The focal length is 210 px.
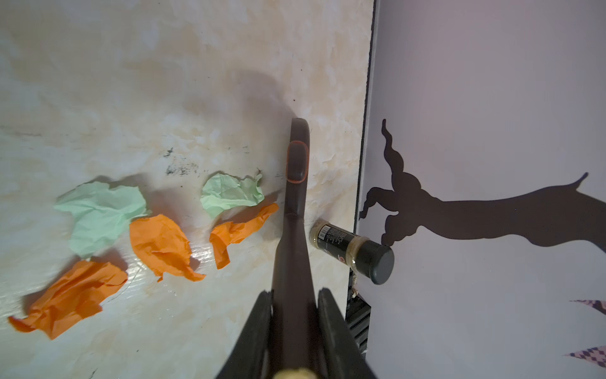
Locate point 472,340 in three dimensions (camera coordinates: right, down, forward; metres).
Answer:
(0.255, 0.215, 0.305)

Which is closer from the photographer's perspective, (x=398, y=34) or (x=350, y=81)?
(x=350, y=81)

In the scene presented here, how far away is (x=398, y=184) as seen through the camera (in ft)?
1.223

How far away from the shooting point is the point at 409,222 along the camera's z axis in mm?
363

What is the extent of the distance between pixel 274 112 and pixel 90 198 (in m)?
0.173

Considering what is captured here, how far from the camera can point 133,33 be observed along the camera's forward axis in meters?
0.159

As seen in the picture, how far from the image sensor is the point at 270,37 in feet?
0.728

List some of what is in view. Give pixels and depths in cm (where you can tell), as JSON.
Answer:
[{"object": "small spice jar", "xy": [347, 244], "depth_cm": 25.4}, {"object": "dark brush", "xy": [294, 210]}]

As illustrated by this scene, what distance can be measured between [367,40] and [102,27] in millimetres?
302

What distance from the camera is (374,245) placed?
0.777 ft

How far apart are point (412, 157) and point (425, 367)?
1.107ft

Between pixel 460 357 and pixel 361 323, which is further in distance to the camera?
pixel 361 323

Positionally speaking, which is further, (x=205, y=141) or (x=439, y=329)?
(x=439, y=329)

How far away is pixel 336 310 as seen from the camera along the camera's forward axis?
0.229ft

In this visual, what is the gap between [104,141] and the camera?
0.160 m

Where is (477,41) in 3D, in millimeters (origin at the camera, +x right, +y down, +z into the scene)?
(236, -167, 273)

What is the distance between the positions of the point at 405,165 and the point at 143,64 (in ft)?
1.205

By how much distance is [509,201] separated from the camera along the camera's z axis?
26.1 centimetres
